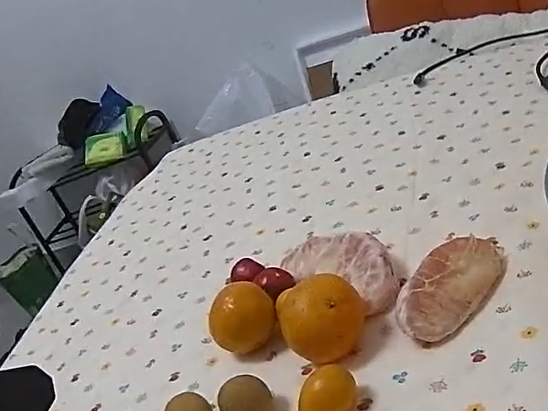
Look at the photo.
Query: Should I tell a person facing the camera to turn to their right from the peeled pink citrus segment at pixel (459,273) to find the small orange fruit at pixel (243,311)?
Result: yes
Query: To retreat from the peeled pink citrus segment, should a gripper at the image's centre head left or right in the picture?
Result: left
